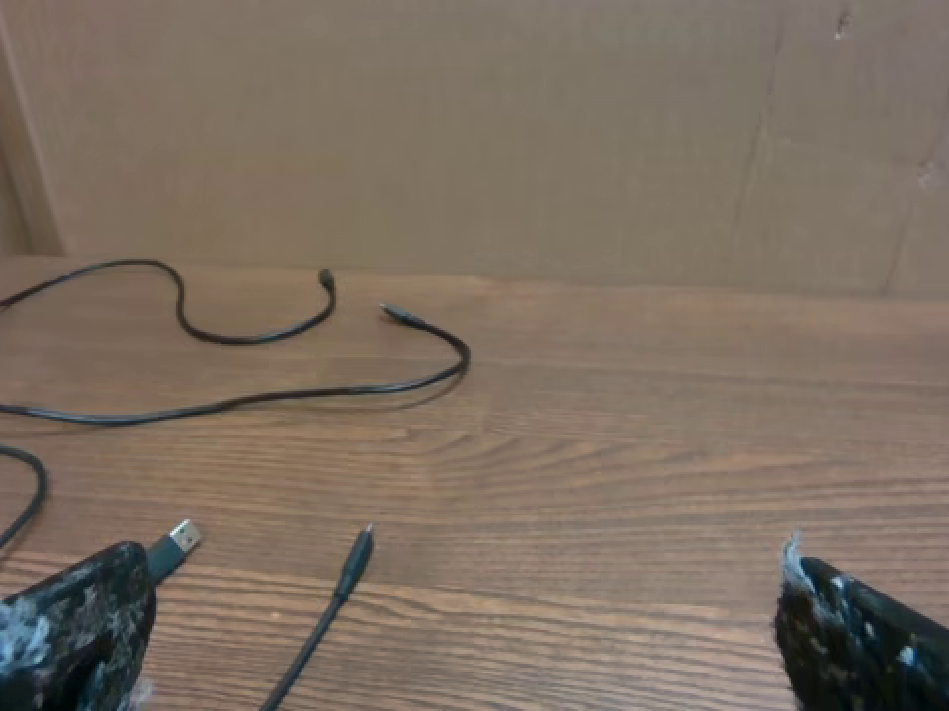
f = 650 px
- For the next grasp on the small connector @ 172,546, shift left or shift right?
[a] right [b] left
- [b]
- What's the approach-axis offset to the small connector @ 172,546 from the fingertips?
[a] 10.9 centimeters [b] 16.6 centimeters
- [b]
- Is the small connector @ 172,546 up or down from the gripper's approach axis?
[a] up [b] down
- [b]
